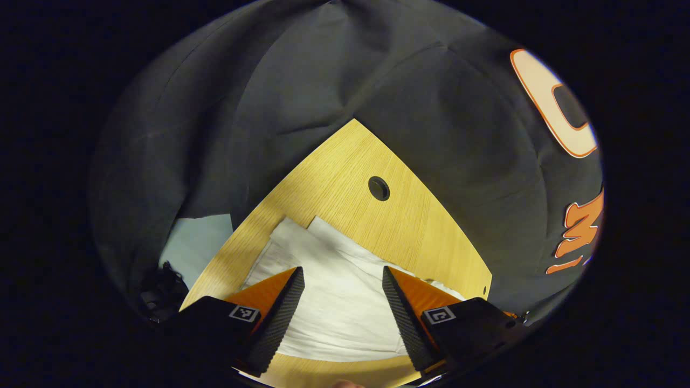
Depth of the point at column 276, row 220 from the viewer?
0.223 m

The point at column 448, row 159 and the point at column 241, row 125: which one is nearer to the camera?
the point at column 241, row 125

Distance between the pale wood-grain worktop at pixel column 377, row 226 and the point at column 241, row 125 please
0.367 m

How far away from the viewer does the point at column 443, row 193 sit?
0.447 m

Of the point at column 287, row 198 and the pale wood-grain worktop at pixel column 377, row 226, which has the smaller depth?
the point at column 287, row 198

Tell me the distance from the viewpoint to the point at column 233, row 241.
0.180 m

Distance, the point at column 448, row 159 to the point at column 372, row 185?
0.211 m

